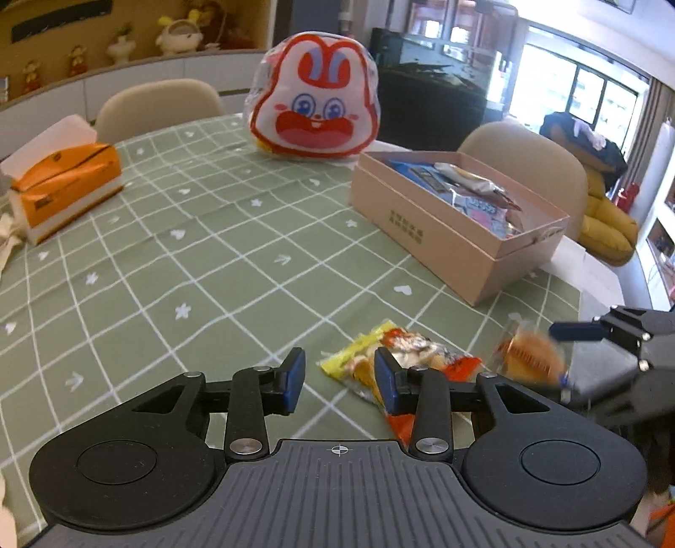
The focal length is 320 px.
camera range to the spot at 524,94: 312 cm
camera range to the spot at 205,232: 29 cm
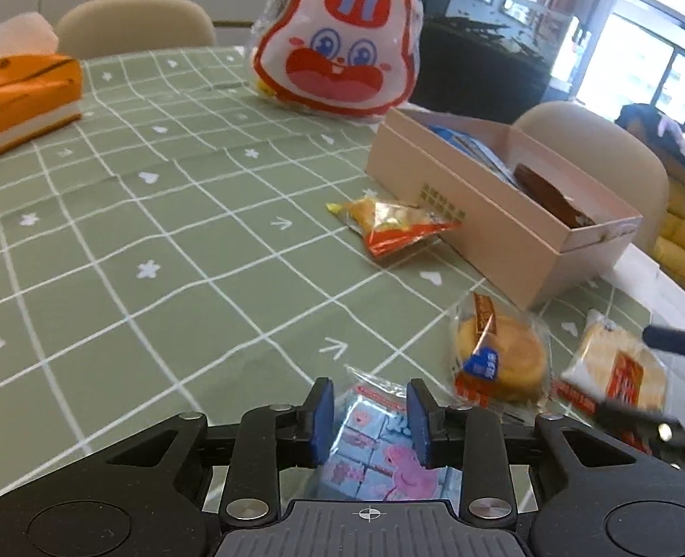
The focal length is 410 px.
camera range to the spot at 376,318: 23 cm
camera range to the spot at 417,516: 6 cm
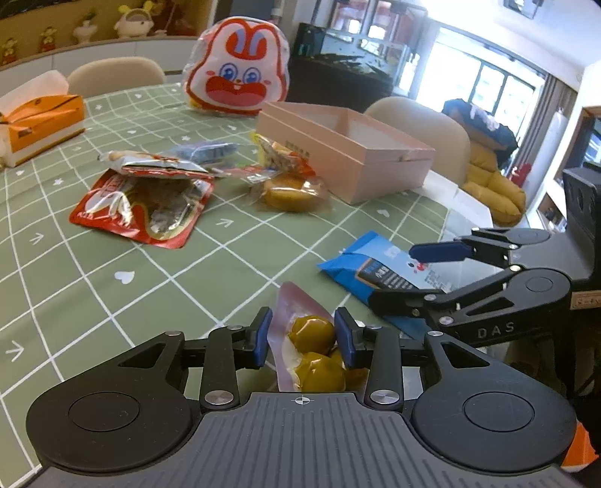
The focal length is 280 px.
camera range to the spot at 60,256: 16 cm
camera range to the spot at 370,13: 236 cm
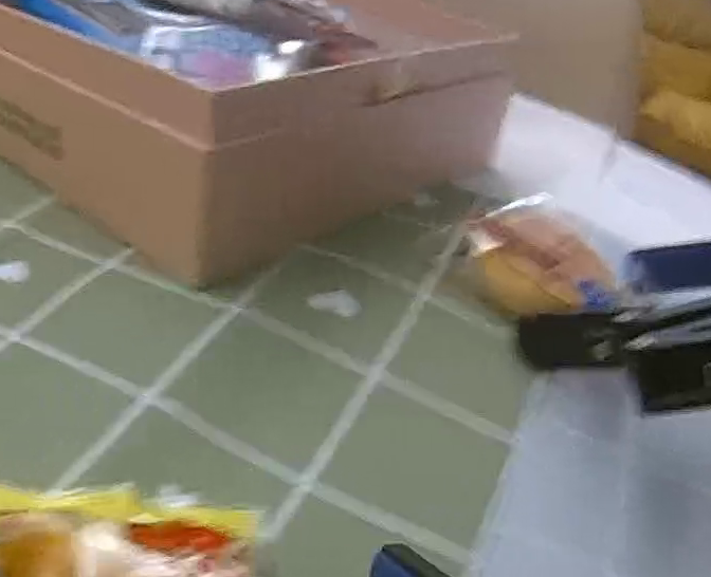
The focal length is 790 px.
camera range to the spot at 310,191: 27 cm
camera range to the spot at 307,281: 27 cm
